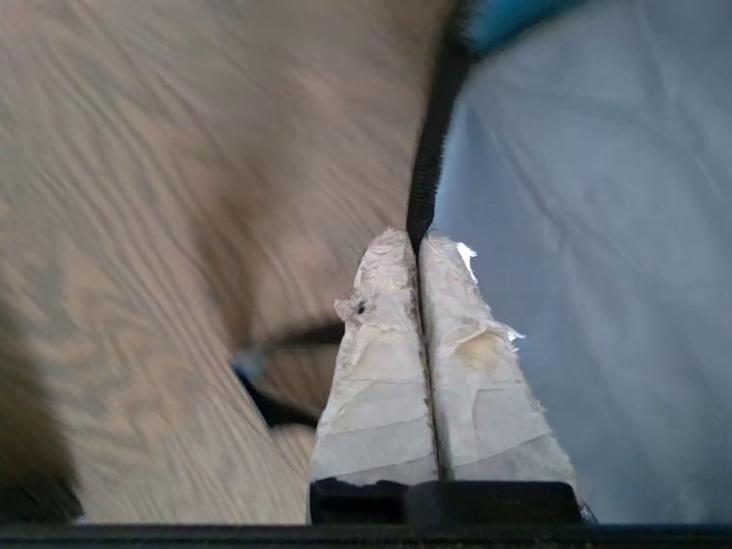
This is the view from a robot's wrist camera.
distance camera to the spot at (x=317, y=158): 0.294 m
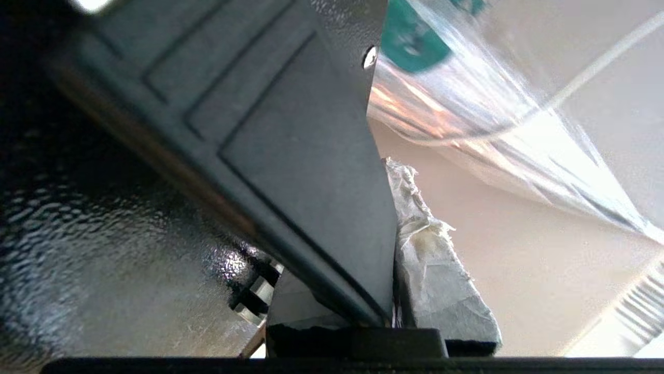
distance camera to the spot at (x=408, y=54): 0.346 m
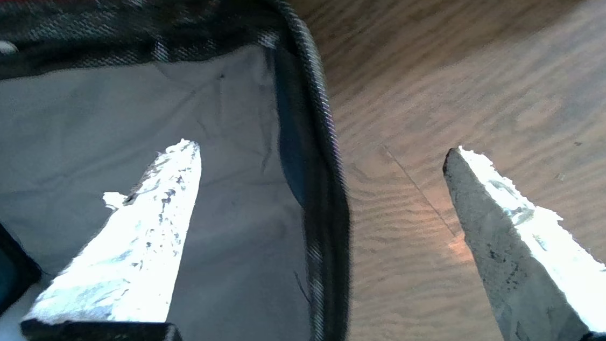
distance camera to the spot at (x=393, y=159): 0.297 m
